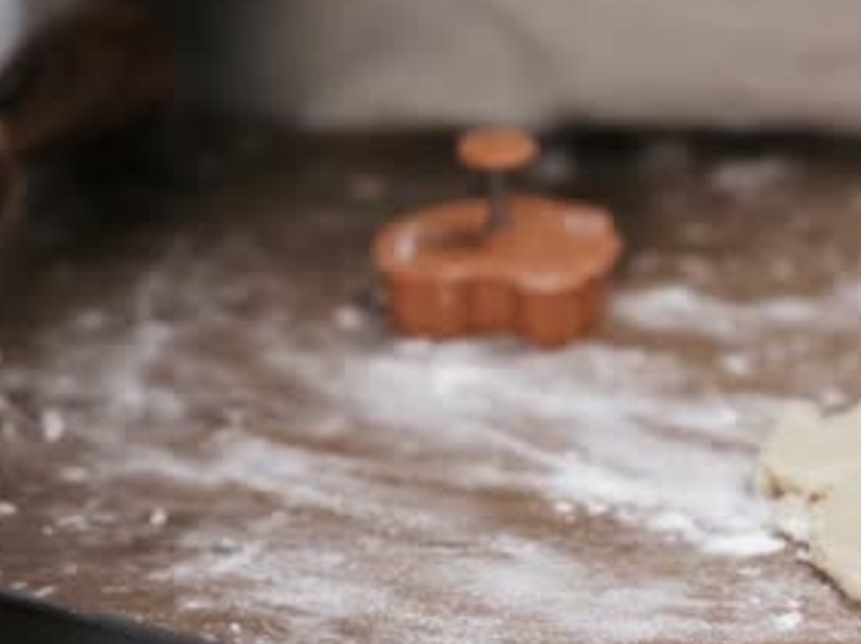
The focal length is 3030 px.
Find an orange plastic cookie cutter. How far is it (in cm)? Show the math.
Pixel: (499, 257)
Endpoints: (377, 260), (618, 254)
Size in the image = sqrt((618 - 377)^2 + (260 - 254)^2) = 241 px
Actual size ≈ 7.2 cm
Distance = focal length * actual size / size in the image = 3030 * 7.2 / 241 = 90.5 cm
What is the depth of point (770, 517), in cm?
82.0
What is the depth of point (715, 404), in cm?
87.5
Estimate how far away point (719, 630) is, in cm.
77.5
